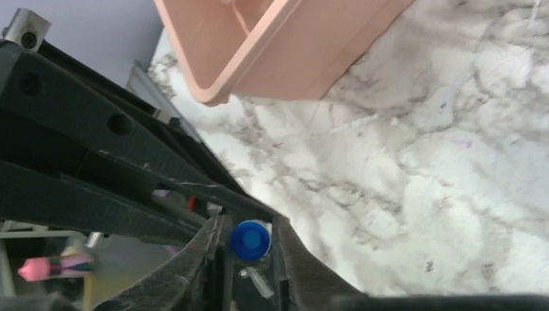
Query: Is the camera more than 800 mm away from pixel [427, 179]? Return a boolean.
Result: false
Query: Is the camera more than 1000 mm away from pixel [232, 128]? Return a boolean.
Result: false
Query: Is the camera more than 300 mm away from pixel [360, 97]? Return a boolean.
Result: true
